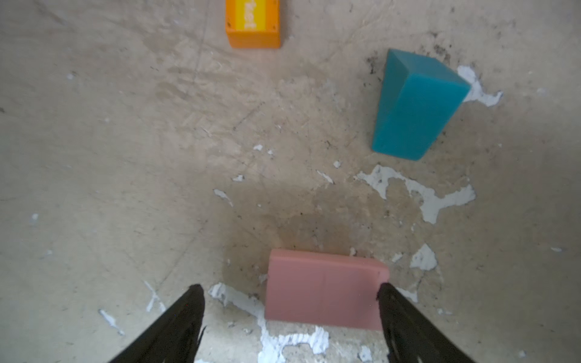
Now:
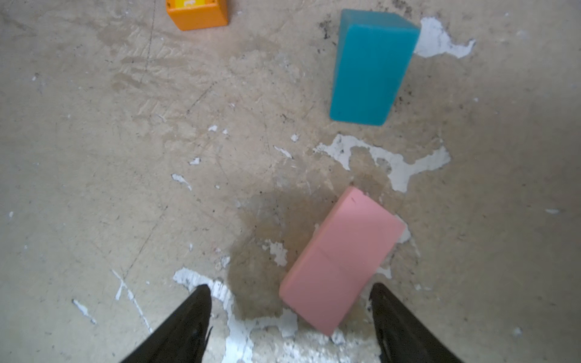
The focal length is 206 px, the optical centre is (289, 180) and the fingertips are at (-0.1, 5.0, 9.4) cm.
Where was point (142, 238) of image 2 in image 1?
[178, 251]
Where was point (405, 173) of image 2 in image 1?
[435, 206]
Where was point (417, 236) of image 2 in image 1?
[442, 264]
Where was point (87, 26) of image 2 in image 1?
[133, 30]
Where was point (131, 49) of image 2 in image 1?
[178, 59]
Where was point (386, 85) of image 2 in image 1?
[430, 128]
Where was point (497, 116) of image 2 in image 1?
[516, 161]
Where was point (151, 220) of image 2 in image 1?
[189, 233]
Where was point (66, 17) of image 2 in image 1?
[110, 18]
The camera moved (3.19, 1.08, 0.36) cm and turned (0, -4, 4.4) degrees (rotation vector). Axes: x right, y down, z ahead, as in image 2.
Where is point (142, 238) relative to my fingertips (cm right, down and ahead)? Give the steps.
Same point in image 1: (178, 251)
Lens distortion: small
Corrected for the turn = (178, 251) rotated by (0, 4, -4.4) degrees = (201, 256)
Parallax in x = 201 - 142 = 59 px
Pixels from centre = 201 - 289 = -88 px
Depth = (focal length · move right - pixels from centre · move ahead) / parallax = (206 · 3.19 - (-88) · 0.36) / 59 = (657.14 - (-31.68)) / 59 = 688.82 / 59 = 11.7 cm
Right of the camera ≈ -8.4 cm
Down from the camera ≈ 3.1 cm
From the fingertips = (right, down, depth) - fingertips = (-8.4, 3.1, 11.7) - (-0.1, 5.0, 9.4) = (-8.3, -1.9, 2.3) cm
If I closed now, would that point be between the fingertips? no
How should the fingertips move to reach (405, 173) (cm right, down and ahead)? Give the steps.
Same point in image 1: (435, 206)
Lens distortion: small
Corrected for the turn = (435, 206) rotated by (0, 4, -4.4) degrees = (459, 195)
Parallax in x = 459 - 405 = 54 px
Pixels from centre = 459 - 289 = 170 px
Depth = (focal length · move right - pixels from centre · move ahead) / parallax = (206 · 3.19 - 170 · 0.36) / 54 = (657.14 - 61.2) / 54 = 595.94 / 54 = 11.0 cm
Right of the camera = (x - centre x) · depth / focal length = (405 - 289) · 11.0 / 206 = 6.2 cm
Down from the camera = (y - centre y) · depth / focal length = (173 - 180) · 11.0 / 206 = -0.4 cm
From the fingertips = (right, down, depth) - fingertips = (6.2, -0.4, 11.0) - (-0.1, 5.0, 9.4) = (6.3, -5.4, 1.6) cm
If I closed now, would that point be between the fingertips? no
